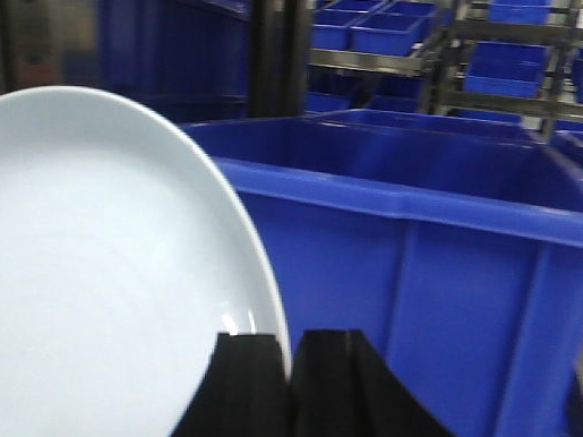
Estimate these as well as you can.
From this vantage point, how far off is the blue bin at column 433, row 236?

31.2 cm or so.

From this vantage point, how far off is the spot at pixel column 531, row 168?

63.7 cm or so.

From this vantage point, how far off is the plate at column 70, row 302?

15.8 cm or so.

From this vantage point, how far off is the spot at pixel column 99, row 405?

15.9 cm or so.

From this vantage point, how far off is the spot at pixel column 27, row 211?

15.9 cm or so.

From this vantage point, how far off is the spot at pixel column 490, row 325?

31.9 cm or so.

